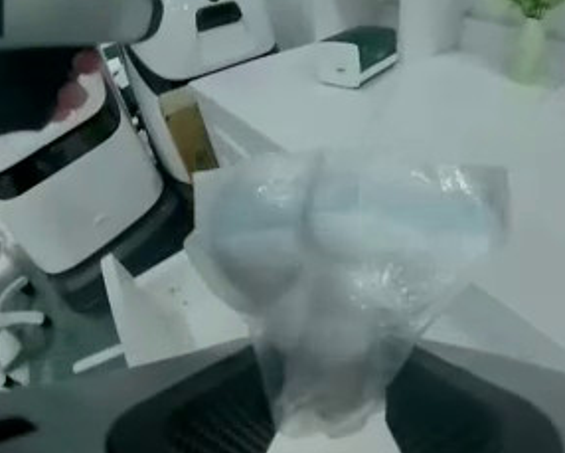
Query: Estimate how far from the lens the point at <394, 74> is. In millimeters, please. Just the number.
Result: 484
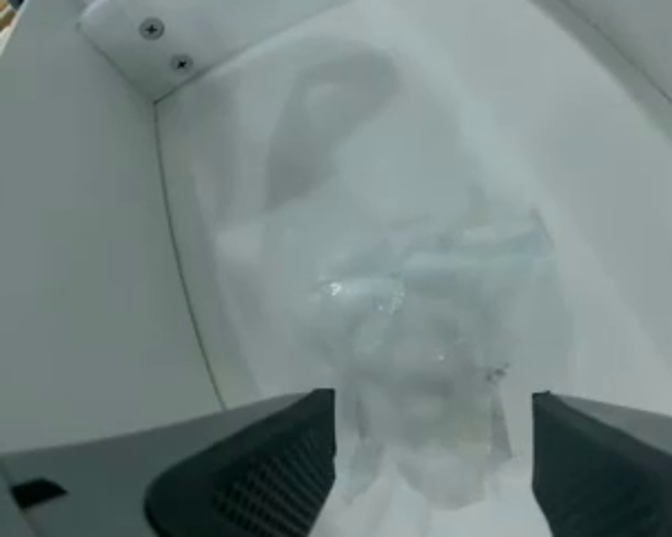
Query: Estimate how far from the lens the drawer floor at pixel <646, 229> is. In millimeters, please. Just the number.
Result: 105
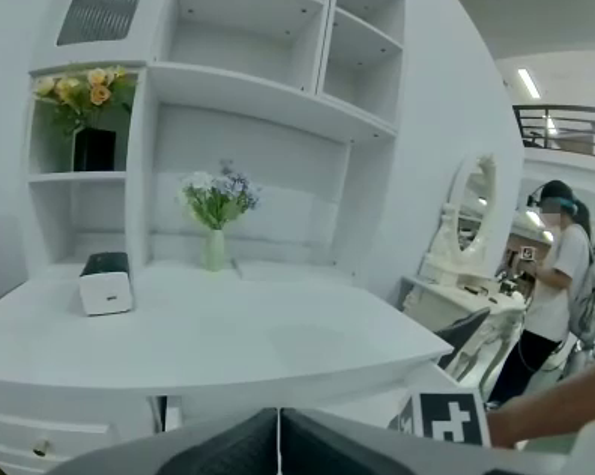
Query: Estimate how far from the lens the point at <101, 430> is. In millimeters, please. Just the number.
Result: 158
